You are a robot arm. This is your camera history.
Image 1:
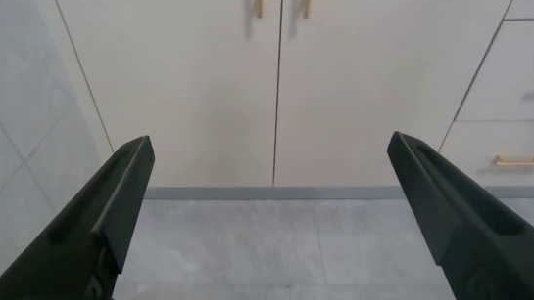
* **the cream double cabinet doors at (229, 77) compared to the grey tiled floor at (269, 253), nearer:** the cream double cabinet doors
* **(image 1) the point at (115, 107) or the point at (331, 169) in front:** the point at (115, 107)
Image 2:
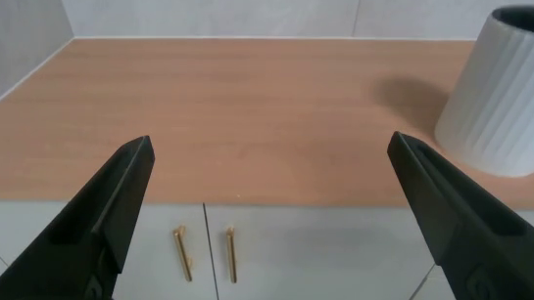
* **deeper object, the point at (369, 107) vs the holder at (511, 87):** the point at (369, 107)
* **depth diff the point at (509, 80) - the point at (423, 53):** -434 millimetres
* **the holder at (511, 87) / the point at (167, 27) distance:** 791 millimetres
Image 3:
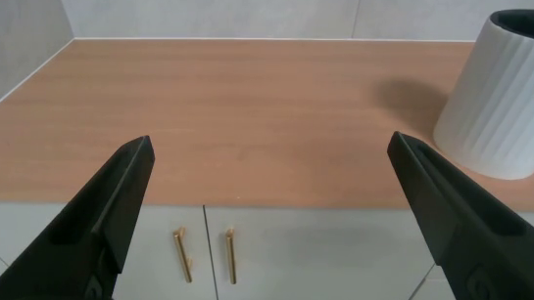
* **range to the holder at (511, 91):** 421 millimetres
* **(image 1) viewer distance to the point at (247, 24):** 603 millimetres
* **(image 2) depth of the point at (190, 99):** 625 millimetres
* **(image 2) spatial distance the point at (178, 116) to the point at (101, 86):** 218 millimetres
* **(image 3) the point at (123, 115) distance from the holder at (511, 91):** 597 millimetres
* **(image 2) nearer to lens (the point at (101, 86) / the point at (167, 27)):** the point at (101, 86)
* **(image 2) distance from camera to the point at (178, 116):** 575 millimetres
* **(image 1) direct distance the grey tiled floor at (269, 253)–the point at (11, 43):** 724 millimetres
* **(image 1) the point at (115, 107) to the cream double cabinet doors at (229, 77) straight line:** 274 millimetres
